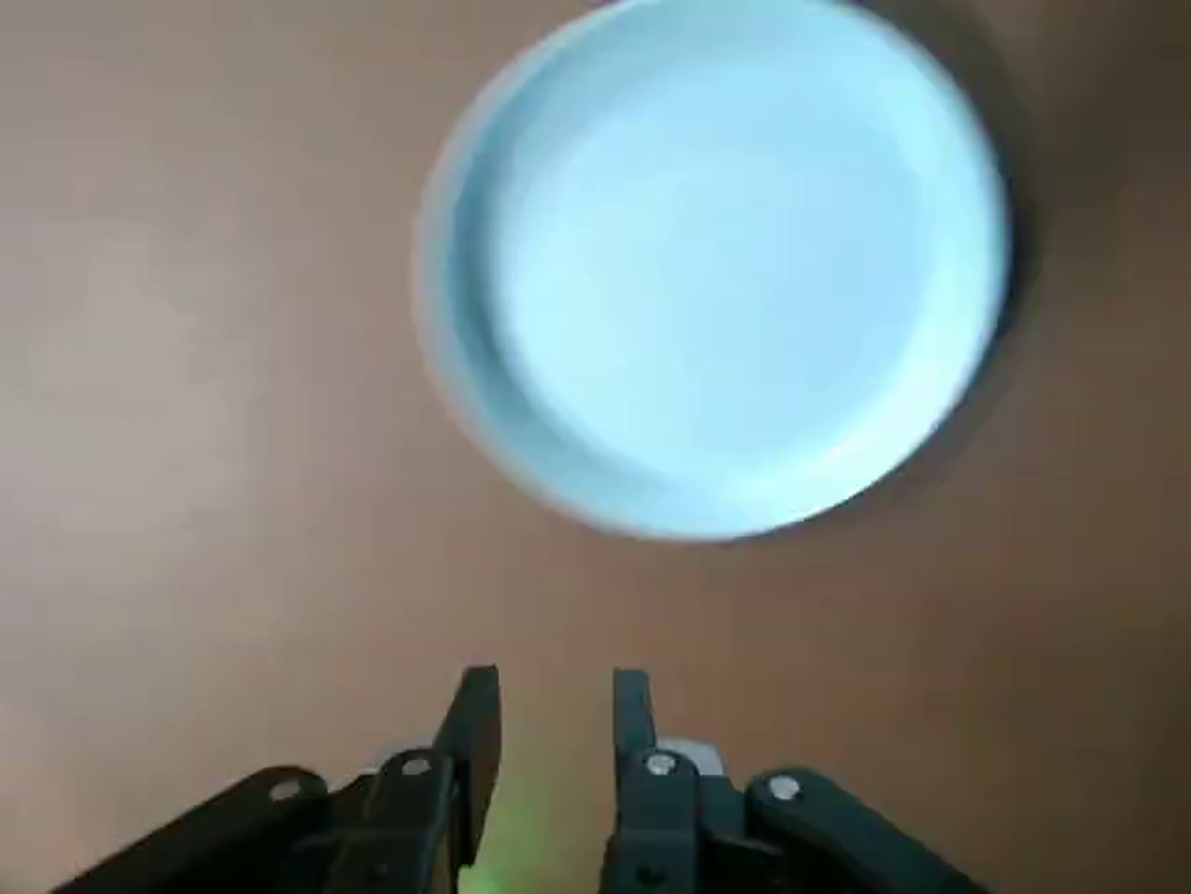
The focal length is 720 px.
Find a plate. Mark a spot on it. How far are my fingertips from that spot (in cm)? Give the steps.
Where the fingertips would meet: at (558, 702), depth: about 15.6 cm
Plate: at (719, 259), depth: about 24.0 cm
Forward = object depth - fingertip depth = 24.0 - 15.6 = 8.4 cm
Right of the fingertips: about 4.9 cm
Down from the fingertips: about -11.8 cm
Straight-line distance = sqrt(forward^2 + right^2 + down^2) = sqrt(8.4^2 + 4.9^2 + (-11.8)^2) = 15.3 cm
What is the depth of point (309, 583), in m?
0.328
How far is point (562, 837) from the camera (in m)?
0.408
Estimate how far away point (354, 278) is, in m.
0.253
